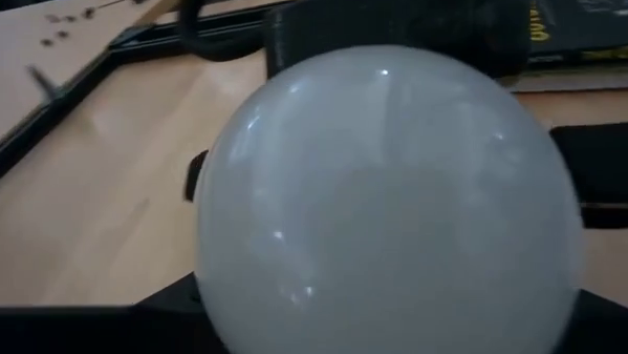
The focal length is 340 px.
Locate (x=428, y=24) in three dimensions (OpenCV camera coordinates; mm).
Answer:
(31, -41, 90)

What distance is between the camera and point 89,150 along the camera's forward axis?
14.26 inches

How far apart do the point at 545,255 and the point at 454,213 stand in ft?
0.056

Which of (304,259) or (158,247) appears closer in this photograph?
(304,259)

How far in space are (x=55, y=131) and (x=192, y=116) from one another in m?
0.194

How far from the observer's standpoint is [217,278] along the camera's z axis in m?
0.061

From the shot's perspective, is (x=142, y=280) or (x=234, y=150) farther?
(x=142, y=280)

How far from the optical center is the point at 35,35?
2.385ft

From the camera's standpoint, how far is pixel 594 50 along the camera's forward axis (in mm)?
238

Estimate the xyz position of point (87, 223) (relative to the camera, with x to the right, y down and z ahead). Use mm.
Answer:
(-188, 38, 283)

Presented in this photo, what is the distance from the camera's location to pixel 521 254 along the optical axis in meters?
0.053

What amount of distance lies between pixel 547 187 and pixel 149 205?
283mm

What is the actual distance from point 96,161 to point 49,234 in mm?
87

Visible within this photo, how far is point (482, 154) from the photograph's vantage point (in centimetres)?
5.6

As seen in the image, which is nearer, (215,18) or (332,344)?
(332,344)

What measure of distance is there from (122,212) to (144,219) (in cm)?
2.7

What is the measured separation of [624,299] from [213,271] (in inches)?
7.72

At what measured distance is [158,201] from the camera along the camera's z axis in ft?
0.919

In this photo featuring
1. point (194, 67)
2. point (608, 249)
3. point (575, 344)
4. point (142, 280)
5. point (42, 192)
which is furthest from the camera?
point (194, 67)

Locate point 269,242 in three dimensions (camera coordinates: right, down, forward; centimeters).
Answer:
(-0.7, 1.1, 5.6)

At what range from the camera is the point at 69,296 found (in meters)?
0.239

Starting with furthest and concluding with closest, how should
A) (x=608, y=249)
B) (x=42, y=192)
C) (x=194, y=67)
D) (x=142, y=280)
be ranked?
(x=194, y=67)
(x=42, y=192)
(x=142, y=280)
(x=608, y=249)

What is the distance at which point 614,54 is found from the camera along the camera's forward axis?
0.770 feet
